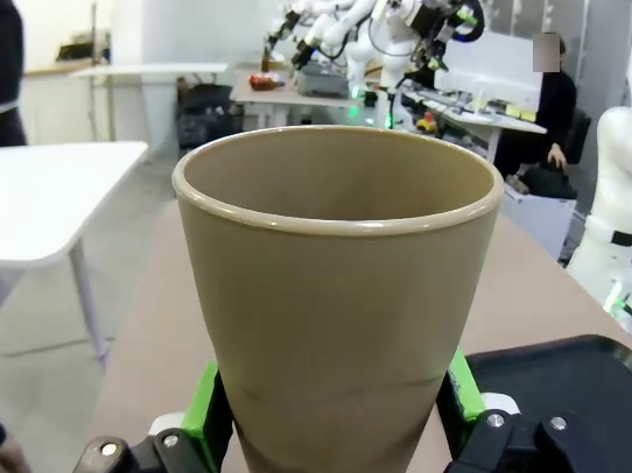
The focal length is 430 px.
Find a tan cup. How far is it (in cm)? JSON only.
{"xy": [337, 239], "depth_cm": 6.6}
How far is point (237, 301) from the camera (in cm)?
7.9
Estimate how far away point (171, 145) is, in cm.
386.3
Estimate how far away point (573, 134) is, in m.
2.23
